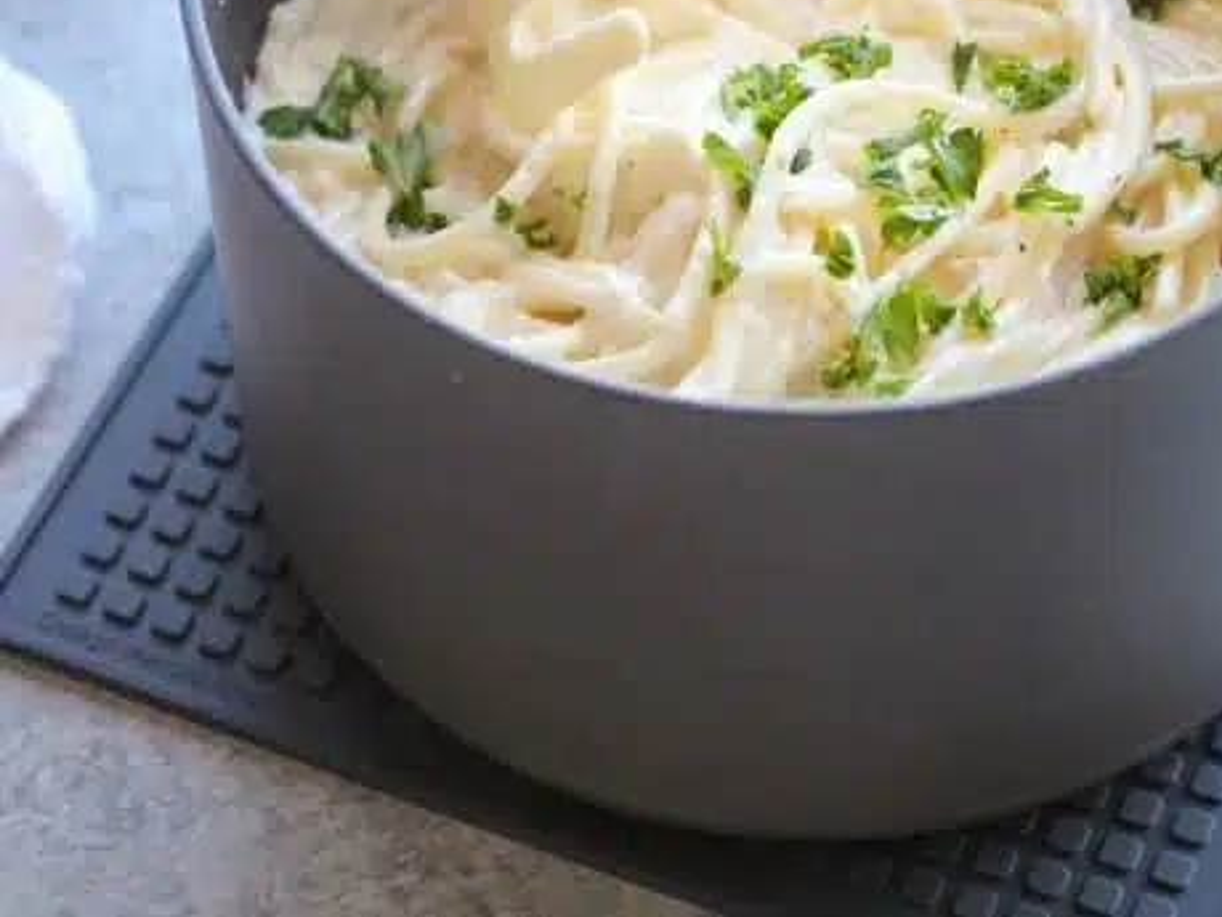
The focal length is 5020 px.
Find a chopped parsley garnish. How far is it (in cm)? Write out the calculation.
Pixel: (336, 102)
Edges: (266, 134), (391, 78)
Apparent span = √((391 - 266)² + (134 - 78)²) = 137 px
Real span ≈ 2.2 cm
Depth = focal length × real span / apparent span = 5020 × 2.2 / 137 = 80.6 cm
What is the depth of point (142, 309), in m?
0.842
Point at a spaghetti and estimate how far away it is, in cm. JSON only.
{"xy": [840, 89], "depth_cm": 76.2}
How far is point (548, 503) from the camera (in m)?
0.688
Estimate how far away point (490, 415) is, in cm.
68.1
